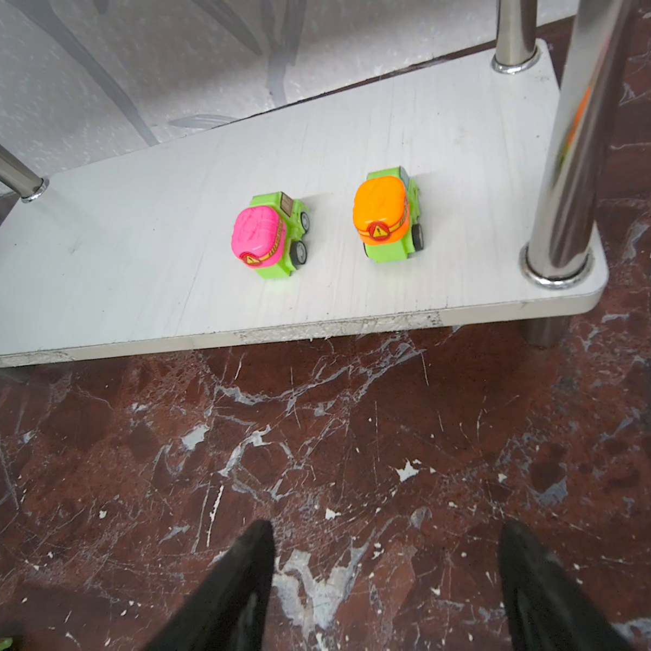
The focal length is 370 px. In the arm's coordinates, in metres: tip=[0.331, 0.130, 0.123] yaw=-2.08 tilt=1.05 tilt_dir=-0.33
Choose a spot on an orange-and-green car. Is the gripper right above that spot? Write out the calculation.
Orange-and-green car: pixel (385, 213)
Going straight down, the gripper lands at: (444, 552)
Gap right in the image ≈ 0.000 m
Gap up in the image ≈ 0.127 m
Image right, in the arm's axes = (cos(yaw), sin(yaw)) = (cos(-2.08), sin(-2.08)) = (-0.487, -0.873)
Image up, in the arm's axes = (-sin(yaw), cos(yaw)) = (0.873, -0.487)
Move = gap right · image right + gap up · image up = 0.000 · (-0.487, -0.873) + 0.127 · (0.873, -0.487) = (0.111, -0.062) m
Goal = tip + move = (0.331, 0.130) + (0.111, -0.062) = (0.442, 0.068) m
Length of the move = √(0.111² + (-0.062)²) = 0.127 m
Lined up (within 0.02 m)? 0.127 ≥ 0.02, so no
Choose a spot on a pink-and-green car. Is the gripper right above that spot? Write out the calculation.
Pink-and-green car: pixel (270, 229)
Going straight down, the gripper lands at: (444, 552)
Gap right in the image ≈ -0.064 m
Gap up in the image ≈ 0.137 m
Image right, in the arm's axes = (cos(yaw), sin(yaw)) = (cos(-2.08), sin(-2.08)) = (-0.487, -0.873)
Image up, in the arm's axes = (-sin(yaw), cos(yaw)) = (0.873, -0.487)
Move = gap right · image right + gap up · image up = -0.064 · (-0.487, -0.873) + 0.137 · (0.873, -0.487) = (0.151, -0.011) m
Goal = tip + move = (0.331, 0.130) + (0.151, -0.011) = (0.482, 0.119) m
Length of the move = √(0.151² + (-0.011)²) = 0.151 m
Lined up (within 0.02 m)? 0.151 ≥ 0.02, so no
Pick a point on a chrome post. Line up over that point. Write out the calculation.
Chrome post: pixel (516, 55)
Going straight down, the gripper lands at: (444, 552)
Gap right in the image ≈ 0.084 m
Gap up in the image ≈ 0.259 m
Image right, in the arm's axes = (cos(yaw), sin(yaw)) = (cos(-2.08), sin(-2.08)) = (-0.487, -0.873)
Image up, in the arm's axes = (-sin(yaw), cos(yaw)) = (0.873, -0.487)
Move = gap right · image right + gap up · image up = 0.084 · (-0.487, -0.873) + 0.259 · (0.873, -0.487) = (0.185, -0.199) m
Goal = tip + move = (0.331, 0.130) + (0.185, -0.199) = (0.516, -0.069) m
Length of the move = √(0.185² + (-0.199)²) = 0.272 m
Already lined up (within 0.02 m)? 0.272 ≥ 0.02, so no
